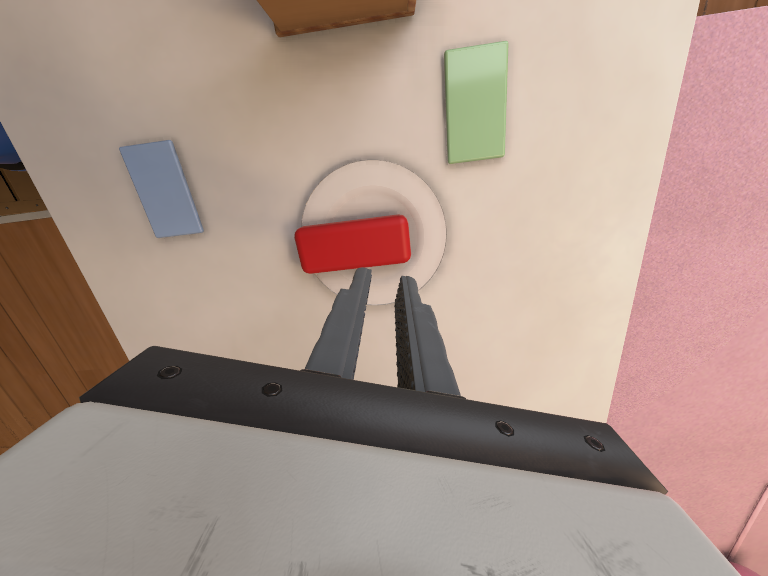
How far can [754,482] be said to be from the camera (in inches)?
29.06

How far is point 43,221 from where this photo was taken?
1.090m

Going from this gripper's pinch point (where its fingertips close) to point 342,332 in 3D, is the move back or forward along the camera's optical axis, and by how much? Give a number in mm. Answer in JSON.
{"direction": "back", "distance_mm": 91}

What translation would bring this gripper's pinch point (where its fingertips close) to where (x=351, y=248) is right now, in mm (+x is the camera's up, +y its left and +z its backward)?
(44, 36, -109)

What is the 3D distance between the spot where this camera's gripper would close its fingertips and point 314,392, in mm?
141

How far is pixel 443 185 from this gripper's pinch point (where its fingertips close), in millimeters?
171

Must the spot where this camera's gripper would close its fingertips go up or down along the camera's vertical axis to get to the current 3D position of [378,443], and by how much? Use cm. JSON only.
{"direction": "down", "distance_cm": 3.4}

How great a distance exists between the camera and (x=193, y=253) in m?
0.353

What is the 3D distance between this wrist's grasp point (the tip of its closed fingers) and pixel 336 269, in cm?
13.5

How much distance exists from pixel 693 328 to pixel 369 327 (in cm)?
67.5

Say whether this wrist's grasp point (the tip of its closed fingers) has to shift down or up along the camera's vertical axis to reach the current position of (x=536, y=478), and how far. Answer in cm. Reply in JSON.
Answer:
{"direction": "down", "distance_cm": 4.0}

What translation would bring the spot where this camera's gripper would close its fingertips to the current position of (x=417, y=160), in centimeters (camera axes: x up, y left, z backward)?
(13.8, -3.7, -10.0)

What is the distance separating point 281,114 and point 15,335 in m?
1.887

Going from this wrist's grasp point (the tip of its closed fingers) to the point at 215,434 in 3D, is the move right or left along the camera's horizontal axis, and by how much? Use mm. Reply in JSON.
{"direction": "left", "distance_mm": 32}

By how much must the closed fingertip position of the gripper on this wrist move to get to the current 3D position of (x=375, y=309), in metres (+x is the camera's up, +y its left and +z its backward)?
(-0.029, 0.011, -0.168)

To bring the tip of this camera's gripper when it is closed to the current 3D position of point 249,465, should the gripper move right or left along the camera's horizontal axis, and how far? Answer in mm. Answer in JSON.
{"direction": "left", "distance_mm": 24}

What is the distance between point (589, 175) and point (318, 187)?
29.6 centimetres

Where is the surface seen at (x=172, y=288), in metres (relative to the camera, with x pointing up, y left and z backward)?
(-0.001, 0.276, -0.371)

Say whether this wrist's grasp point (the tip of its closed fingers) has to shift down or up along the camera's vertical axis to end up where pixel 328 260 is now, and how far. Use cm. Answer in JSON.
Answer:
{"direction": "up", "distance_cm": 3.1}

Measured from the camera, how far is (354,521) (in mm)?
46
